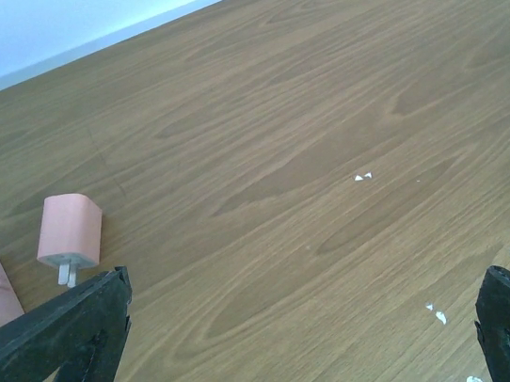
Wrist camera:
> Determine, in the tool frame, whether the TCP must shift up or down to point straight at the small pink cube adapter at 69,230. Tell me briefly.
Go down.
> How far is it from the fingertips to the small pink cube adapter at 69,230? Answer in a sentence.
The small pink cube adapter at 69,230 is located 0.209 metres from the end effector's fingertips.
